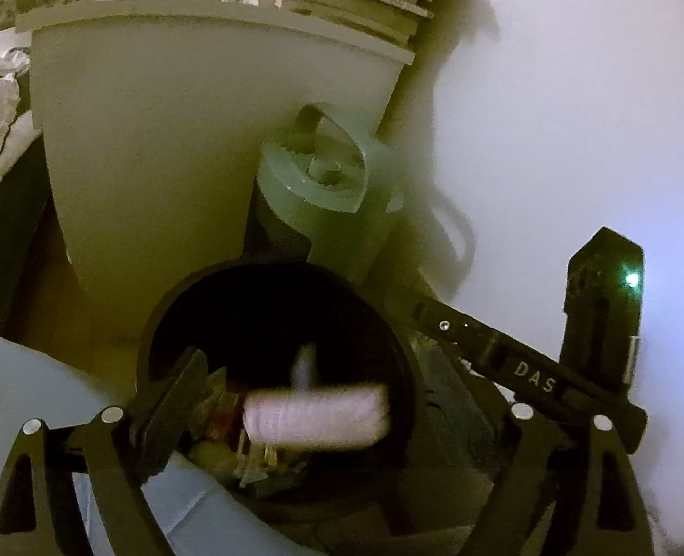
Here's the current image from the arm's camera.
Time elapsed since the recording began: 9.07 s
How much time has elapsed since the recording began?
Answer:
9.07 seconds
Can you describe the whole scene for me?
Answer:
A dark round bin with some litter inside stands in a dim corner, and a blurry pale roll-shaped object is over its opening. Behind it are a pale green container with a looped handle and a large pale piece of furniture or box, with a whitish wall to the right. Black gripper parts reach in from the lower edges.
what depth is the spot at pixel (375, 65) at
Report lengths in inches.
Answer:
Looks like 16.6 inches.
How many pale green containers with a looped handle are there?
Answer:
There is one.
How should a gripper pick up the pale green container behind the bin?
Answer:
Grasp it by the looped handle on top and lift it straight up, keeping it upright.
